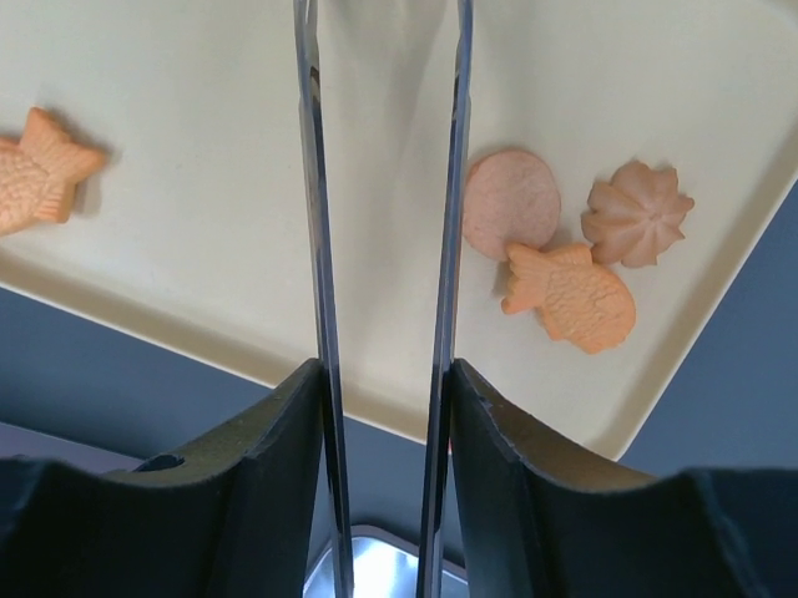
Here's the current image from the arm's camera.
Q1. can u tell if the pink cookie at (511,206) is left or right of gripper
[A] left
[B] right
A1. [B] right

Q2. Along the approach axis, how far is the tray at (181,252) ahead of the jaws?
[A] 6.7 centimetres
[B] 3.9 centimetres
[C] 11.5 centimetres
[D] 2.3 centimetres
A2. [A] 6.7 centimetres

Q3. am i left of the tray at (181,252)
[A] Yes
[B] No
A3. [B] No

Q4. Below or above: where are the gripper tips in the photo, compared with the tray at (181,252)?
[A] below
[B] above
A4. [A] below

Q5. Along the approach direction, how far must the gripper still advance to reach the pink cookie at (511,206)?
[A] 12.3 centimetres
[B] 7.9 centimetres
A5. [B] 7.9 centimetres

